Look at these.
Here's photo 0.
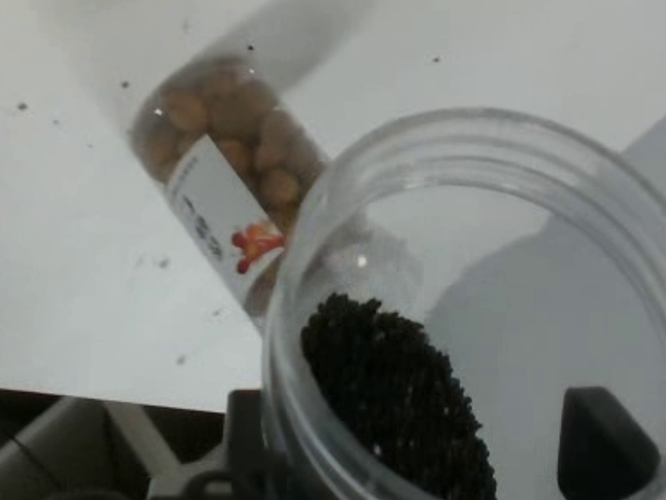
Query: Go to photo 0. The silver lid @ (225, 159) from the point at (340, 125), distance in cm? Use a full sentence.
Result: The straight-line distance between the silver lid @ (225, 159) and the point at (340, 125) is 14.5 centimeters.
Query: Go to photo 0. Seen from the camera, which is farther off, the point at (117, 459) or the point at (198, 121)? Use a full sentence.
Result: Out of the point at (117, 459) and the point at (198, 121), the one further from the camera is the point at (117, 459).
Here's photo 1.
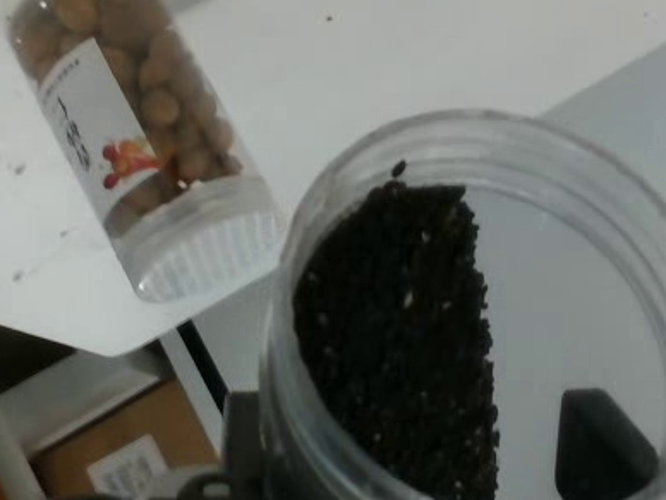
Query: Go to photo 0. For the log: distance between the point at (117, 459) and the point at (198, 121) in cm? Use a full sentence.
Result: As the crow flies, the point at (117, 459) to the point at (198, 121) is 105.1 centimeters.
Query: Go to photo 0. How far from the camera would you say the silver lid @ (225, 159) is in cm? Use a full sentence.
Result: The estimated depth of the silver lid @ (225, 159) from the camera is 40.0 centimeters.
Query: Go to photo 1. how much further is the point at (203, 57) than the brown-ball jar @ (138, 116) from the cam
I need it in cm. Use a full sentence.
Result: Along the optical axis, the point at (203, 57) is offset behind the brown-ball jar @ (138, 116) by 13.1 centimeters.
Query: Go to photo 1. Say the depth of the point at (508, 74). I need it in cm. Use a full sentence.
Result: Judging by eye, the point at (508, 74) is 76.2 centimeters from the camera.
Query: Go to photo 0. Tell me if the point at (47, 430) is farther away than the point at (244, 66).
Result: Yes
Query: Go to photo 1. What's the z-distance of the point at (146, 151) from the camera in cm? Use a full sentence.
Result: Relative to the camera, the point at (146, 151) sits at a depth of 37.3 centimeters.
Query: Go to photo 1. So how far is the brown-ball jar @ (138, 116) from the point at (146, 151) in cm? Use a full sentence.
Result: The segment joining the brown-ball jar @ (138, 116) and the point at (146, 151) has a length of 1.5 centimeters.
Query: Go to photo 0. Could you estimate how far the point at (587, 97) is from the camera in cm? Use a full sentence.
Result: In camera coordinates, the point at (587, 97) has a depth of 72.7 centimeters.
